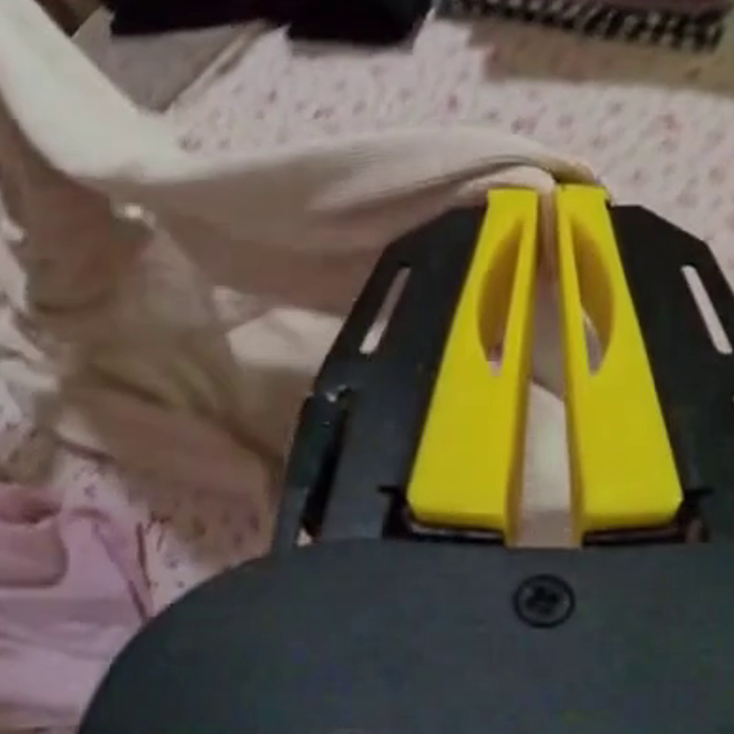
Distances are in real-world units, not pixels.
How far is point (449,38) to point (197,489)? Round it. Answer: 75 cm
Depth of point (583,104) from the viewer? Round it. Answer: 63 cm
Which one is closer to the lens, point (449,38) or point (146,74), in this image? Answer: point (449,38)
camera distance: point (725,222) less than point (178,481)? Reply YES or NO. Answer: YES
